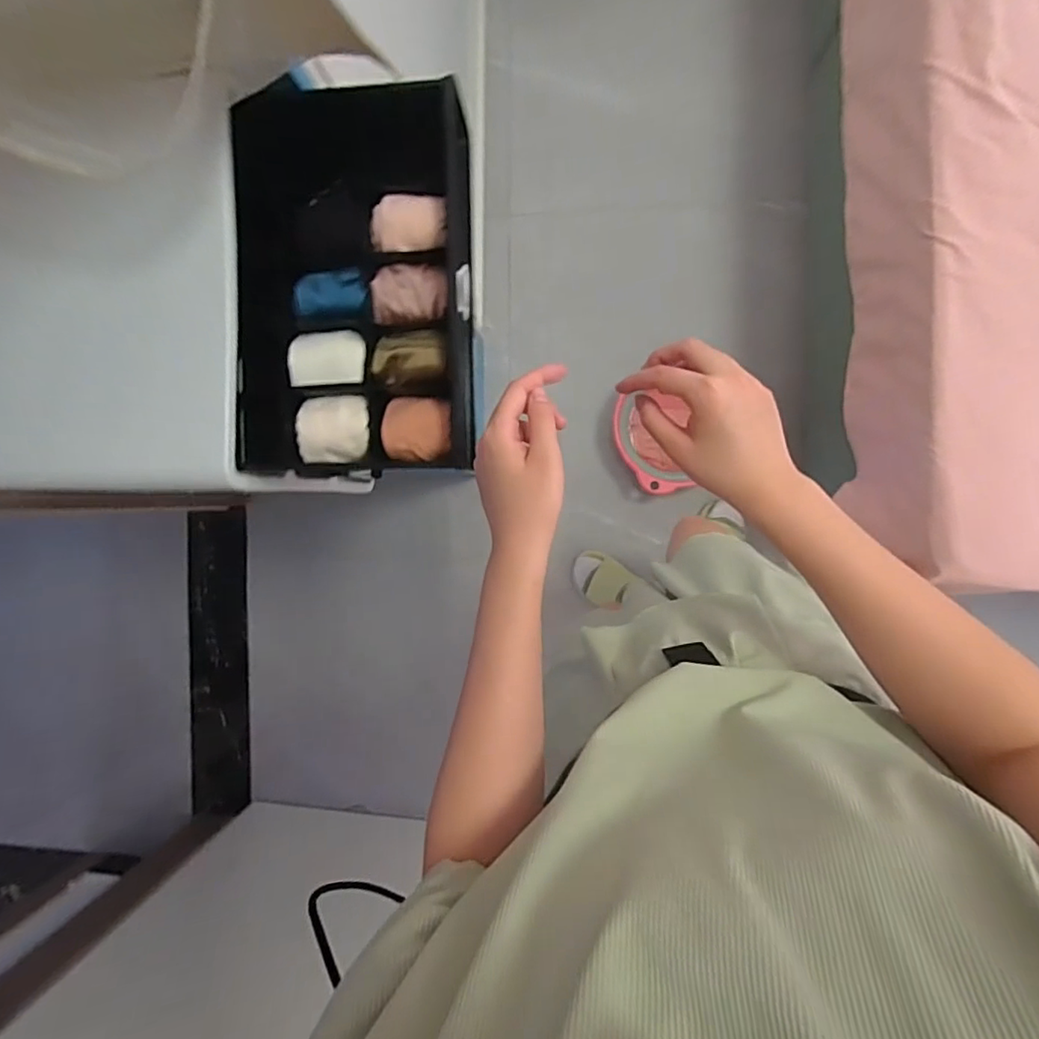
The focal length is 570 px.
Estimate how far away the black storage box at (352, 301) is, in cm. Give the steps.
Opposite edges: (349, 86), (357, 470)
Real size ~ 33.8 cm
Size in the image = sqrt((357 - 349)**2 + (470 - 86)**2) = 384 px
Distance = focal length * real size / size in the image = 570 * 33.8 / 384 = 50.2 cm
